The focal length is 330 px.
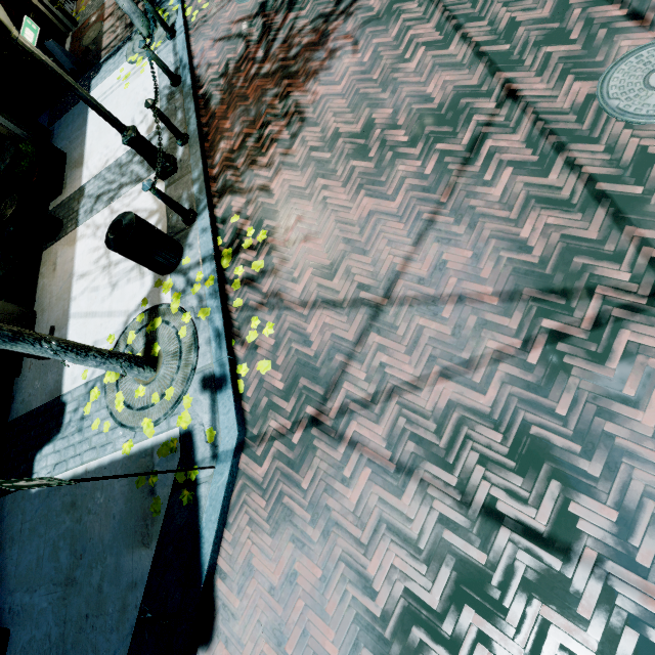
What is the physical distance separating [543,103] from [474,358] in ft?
9.79

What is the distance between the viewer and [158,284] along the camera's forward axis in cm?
520

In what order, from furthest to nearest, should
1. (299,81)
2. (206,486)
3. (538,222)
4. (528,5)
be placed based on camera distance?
(299,81) > (528,5) > (206,486) > (538,222)

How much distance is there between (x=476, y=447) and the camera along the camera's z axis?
2916 mm

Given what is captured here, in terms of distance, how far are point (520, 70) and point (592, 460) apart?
14.1 ft

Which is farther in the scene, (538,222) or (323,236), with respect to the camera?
(323,236)

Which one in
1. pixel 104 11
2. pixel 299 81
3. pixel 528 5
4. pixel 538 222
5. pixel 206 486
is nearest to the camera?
pixel 538 222

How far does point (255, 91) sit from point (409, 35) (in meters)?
2.81

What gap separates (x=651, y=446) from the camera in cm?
246

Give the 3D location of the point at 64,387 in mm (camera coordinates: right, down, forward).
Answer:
(-4393, 1002, 5480)

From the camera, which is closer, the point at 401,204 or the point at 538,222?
the point at 538,222

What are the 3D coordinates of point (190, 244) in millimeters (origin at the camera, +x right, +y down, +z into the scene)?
(-2184, -1333, 5234)

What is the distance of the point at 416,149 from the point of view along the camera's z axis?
4148 mm

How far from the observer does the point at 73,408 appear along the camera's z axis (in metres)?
5.22

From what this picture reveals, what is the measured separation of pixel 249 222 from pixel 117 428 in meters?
3.56

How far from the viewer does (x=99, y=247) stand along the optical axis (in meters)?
6.38

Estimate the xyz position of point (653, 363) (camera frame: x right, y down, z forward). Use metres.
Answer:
(2.58, 0.29, 2.59)

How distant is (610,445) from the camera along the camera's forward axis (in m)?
2.55

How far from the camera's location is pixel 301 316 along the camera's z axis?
13.5 feet

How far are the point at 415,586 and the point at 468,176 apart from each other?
13.6 feet

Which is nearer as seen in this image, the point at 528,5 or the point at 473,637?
the point at 473,637

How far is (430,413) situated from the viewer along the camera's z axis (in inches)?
124

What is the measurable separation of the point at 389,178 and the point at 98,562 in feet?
19.9
